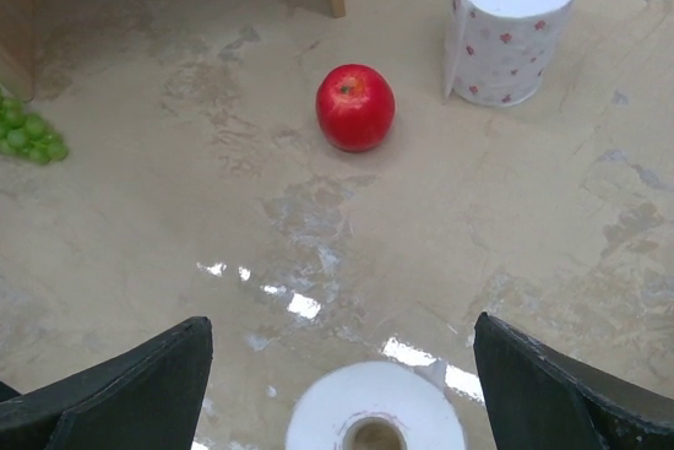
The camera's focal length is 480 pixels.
The side offset from the fingertips to the bare white roll at pixel (375, 437) works out to 0.020 m right.
The approach-axis offset between the TCP and the bare white roll at pixel (375, 437) is 0.030 m.
